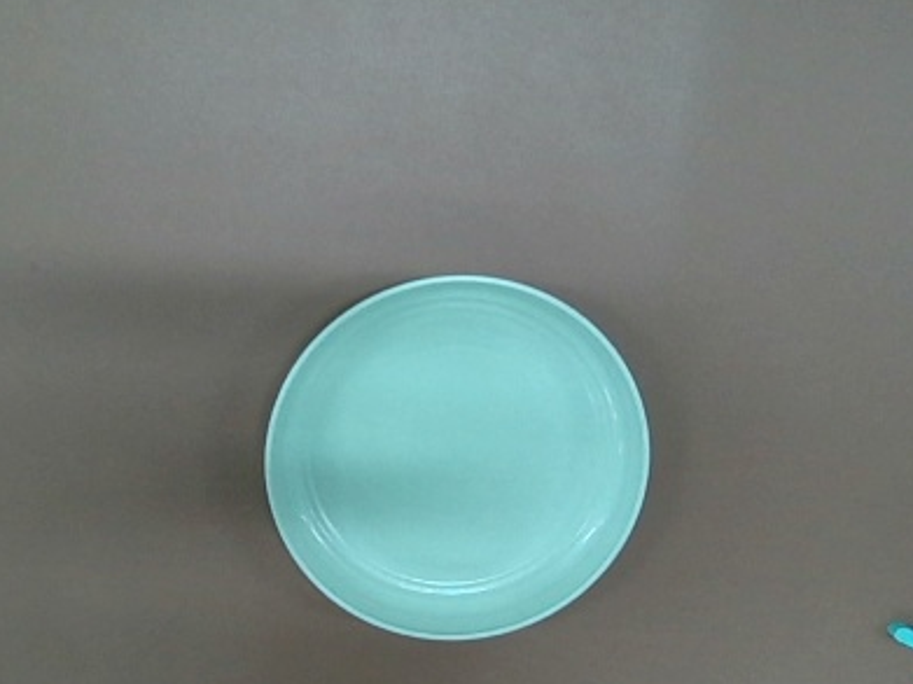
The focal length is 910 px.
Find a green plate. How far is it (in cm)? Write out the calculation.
Location: (458, 449)
Edge pixels: (267, 457), (647, 457)
Span in the image = 647 - 267 = 380 px
Physical span: about 19.6 cm
Depth = focal length * physical span / span in the image = 910 * 19.6 / 380 = 46.9 cm
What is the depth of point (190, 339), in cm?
46.6
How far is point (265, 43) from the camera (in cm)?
43.0
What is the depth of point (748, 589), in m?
0.52
